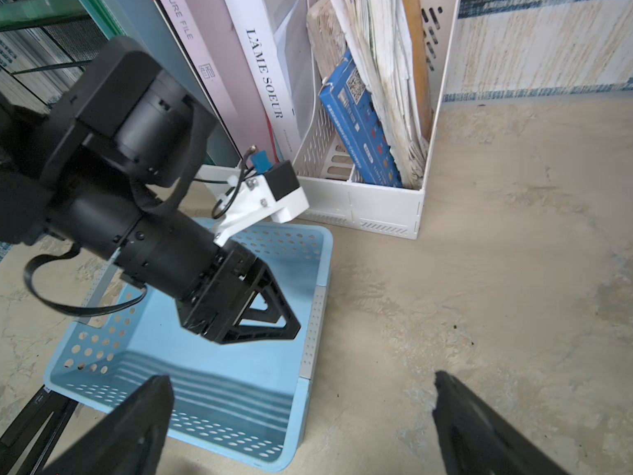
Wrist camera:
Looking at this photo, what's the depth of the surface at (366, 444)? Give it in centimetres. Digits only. 28
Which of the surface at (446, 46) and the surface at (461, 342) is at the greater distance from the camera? surface at (446, 46)
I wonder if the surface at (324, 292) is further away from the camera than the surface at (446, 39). No.
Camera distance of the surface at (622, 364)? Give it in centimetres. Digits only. 28
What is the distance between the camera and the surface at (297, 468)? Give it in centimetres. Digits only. 28
